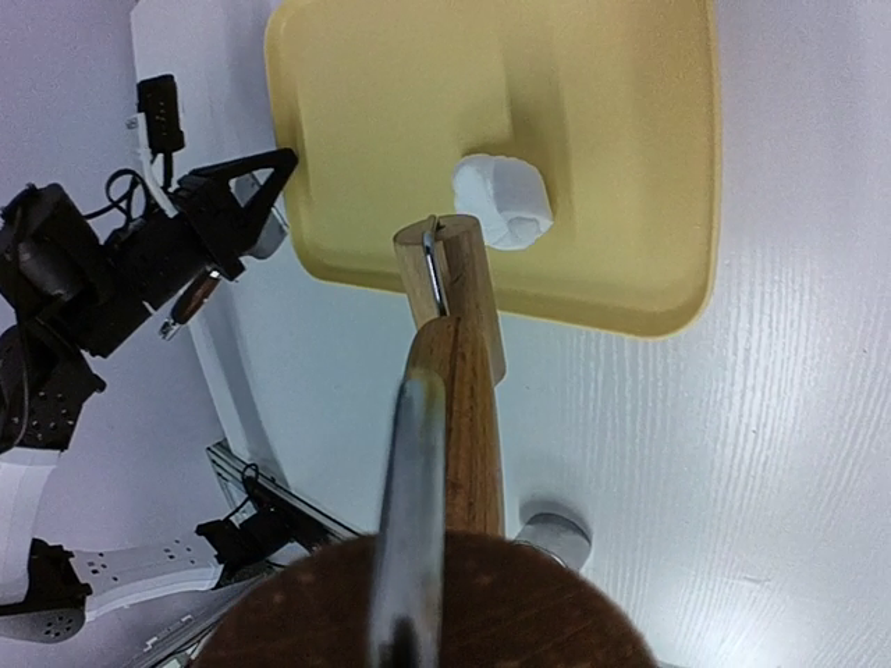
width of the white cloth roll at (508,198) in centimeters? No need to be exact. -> 5 centimetres
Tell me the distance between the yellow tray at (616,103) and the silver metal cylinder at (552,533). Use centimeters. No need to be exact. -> 27 centimetres
